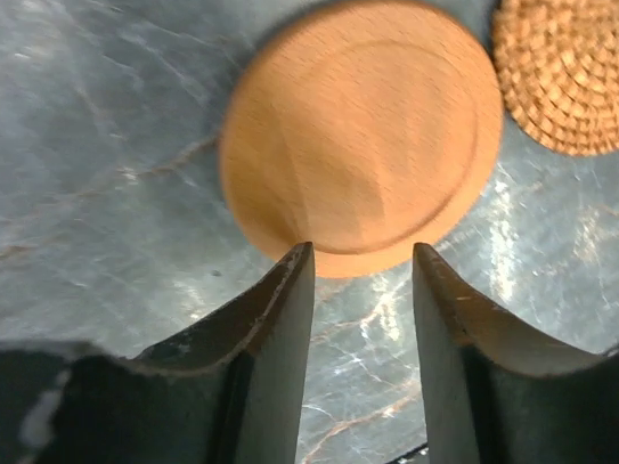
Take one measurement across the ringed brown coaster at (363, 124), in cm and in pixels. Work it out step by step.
Real size ≈ 8.6 cm
Edge pixels: (234, 214), (486, 55)
Size in pixels = √((486 - 234)² + (214 - 55)²) = 298 px
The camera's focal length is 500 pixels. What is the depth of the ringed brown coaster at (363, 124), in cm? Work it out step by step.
Depth = focal length · real size / size in pixels = 500 · 8.6 / 298 = 14.4 cm
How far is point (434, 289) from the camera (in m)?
0.10
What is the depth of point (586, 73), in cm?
16.6
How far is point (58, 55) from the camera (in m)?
0.11
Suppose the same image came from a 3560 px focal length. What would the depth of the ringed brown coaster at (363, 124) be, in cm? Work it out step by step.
Depth = focal length · real size / size in pixels = 3560 · 8.6 / 298 = 102.7 cm
